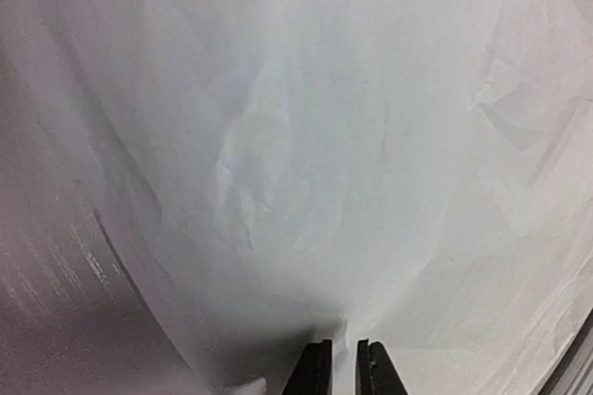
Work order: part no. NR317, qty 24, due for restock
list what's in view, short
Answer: crumpled white sheet, two black gripper tips, shiny greyish surface
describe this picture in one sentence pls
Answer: A close-up of a wrinkled white paper-like sheet filling most of the frame, with two dark gripper tips at the bottom and a shiny greyish surface on the left.
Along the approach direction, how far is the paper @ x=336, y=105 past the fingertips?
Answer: ~3.5 cm.
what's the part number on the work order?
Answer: NR317
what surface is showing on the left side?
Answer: a smooth, slightly shiny greyish surface
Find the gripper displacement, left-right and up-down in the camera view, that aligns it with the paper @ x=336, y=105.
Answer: 0.4 cm to the left, 5.2 cm up.
